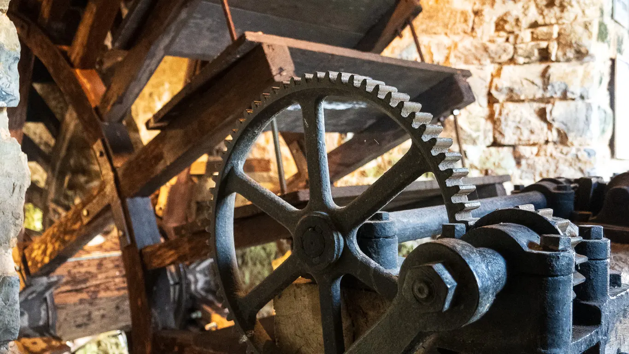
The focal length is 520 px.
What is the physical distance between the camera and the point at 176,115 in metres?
2.13

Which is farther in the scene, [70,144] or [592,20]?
[70,144]

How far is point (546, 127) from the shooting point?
11.0 ft

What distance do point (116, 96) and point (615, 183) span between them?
2.06 metres

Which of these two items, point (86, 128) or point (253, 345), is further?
point (86, 128)

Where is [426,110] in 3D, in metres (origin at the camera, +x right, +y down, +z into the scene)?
(0.58, -0.34, 2.68)

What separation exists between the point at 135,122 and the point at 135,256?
2.22 m

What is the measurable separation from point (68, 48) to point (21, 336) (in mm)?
1619

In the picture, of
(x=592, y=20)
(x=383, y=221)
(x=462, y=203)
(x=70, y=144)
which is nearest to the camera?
(x=462, y=203)

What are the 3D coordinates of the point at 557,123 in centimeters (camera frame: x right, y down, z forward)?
(155, -34, 333)

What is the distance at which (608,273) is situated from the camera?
109cm

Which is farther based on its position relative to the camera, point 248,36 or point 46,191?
point 46,191

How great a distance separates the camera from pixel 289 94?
124 cm

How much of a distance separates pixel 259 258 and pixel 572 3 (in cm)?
294

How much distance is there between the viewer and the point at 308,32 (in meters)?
2.70

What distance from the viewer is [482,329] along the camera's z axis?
2.82ft

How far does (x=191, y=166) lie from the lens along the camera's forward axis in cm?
392

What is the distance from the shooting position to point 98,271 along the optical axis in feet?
10.8

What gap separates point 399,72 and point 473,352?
1536 mm

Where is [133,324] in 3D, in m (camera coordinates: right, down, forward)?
(-0.87, 0.71, 2.50)

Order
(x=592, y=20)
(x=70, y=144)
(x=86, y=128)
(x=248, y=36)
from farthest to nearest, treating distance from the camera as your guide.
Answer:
(x=70, y=144)
(x=592, y=20)
(x=86, y=128)
(x=248, y=36)

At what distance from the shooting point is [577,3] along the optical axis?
3.25 m

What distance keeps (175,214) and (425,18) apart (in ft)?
7.62
